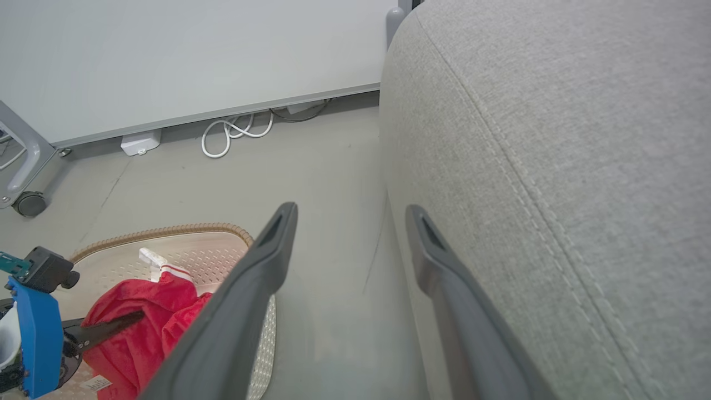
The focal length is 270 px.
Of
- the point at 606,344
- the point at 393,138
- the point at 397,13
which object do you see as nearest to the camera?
the point at 606,344

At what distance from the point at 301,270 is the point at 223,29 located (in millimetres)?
514

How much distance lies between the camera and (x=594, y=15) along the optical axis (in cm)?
18.2

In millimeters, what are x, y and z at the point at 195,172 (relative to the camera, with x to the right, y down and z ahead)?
(-392, -64, 666)

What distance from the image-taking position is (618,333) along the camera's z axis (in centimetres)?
8.9

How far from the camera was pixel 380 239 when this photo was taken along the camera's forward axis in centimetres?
50.2

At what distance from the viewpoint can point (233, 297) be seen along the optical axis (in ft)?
0.22

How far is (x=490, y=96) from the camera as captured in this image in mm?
170

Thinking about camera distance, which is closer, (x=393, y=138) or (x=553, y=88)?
(x=553, y=88)

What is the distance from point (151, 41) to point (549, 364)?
0.77 m

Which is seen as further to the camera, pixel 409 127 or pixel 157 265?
pixel 157 265

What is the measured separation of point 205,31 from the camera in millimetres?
546

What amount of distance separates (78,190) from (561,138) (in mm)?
978

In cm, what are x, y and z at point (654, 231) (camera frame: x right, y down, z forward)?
(11.4, 1.3, 9.7)

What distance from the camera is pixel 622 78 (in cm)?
13.9

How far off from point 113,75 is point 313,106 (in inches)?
18.25

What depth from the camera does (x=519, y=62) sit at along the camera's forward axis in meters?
0.17

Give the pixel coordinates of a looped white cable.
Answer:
(233, 133)
